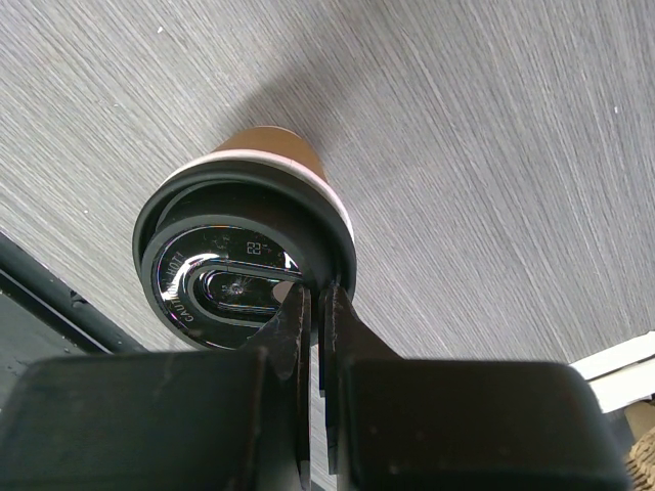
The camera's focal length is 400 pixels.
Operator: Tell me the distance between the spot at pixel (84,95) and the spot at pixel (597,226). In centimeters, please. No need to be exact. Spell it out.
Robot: thirty-four centimetres
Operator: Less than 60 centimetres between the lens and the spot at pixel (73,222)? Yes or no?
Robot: yes
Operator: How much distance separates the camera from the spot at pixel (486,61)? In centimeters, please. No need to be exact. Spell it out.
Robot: twenty-two centimetres
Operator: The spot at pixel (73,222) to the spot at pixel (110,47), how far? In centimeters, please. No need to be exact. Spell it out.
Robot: twelve centimetres
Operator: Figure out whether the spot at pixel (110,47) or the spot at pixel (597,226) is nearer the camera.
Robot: the spot at pixel (110,47)
